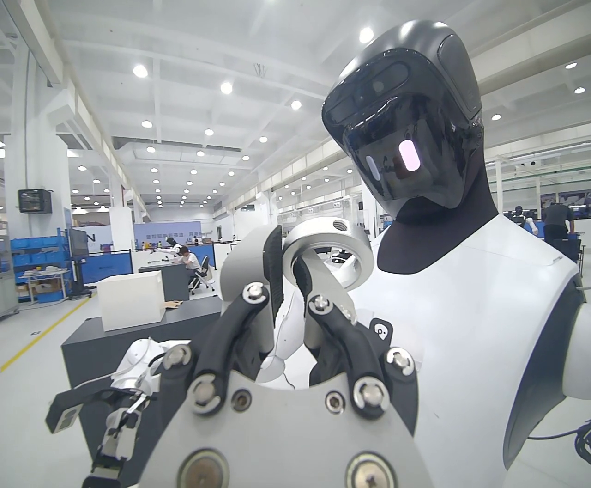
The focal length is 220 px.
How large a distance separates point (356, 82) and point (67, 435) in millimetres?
2531

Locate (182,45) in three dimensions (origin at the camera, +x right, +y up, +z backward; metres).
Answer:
(-1.714, 3.277, -3.354)

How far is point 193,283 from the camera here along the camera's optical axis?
4.71 metres

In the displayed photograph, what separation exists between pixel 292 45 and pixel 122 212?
19.420 ft

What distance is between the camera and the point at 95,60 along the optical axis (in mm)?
3496

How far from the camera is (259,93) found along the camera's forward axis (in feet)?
15.20

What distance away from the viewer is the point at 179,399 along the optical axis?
0.203ft

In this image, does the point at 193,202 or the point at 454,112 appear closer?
the point at 454,112

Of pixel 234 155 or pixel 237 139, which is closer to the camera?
pixel 237 139

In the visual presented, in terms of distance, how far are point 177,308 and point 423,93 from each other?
139.9 cm

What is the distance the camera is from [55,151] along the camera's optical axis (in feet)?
13.29

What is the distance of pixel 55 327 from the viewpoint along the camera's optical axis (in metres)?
3.31

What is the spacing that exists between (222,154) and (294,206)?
9.221ft

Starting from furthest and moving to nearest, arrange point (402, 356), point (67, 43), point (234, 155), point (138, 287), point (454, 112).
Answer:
point (234, 155) > point (67, 43) > point (138, 287) > point (454, 112) > point (402, 356)

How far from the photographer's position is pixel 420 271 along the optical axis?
0.26 metres

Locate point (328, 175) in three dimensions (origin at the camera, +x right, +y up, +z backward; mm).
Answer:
(1276, 2289, -7021)

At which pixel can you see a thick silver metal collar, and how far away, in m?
(318, 234), 0.118 m

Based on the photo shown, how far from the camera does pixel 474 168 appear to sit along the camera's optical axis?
0.842 feet
